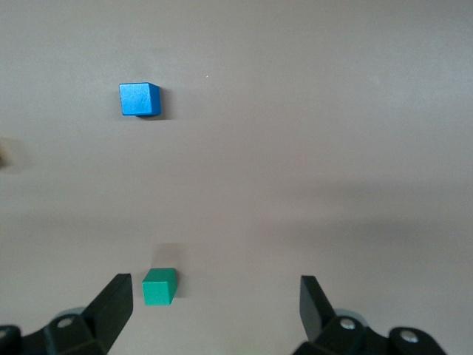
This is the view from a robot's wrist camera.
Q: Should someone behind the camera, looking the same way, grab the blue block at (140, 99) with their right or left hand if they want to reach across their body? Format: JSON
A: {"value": "right"}
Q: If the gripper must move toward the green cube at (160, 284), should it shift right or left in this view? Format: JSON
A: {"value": "left"}
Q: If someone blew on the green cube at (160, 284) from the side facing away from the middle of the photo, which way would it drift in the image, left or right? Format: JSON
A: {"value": "right"}
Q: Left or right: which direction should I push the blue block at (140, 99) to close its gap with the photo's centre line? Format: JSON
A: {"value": "right"}
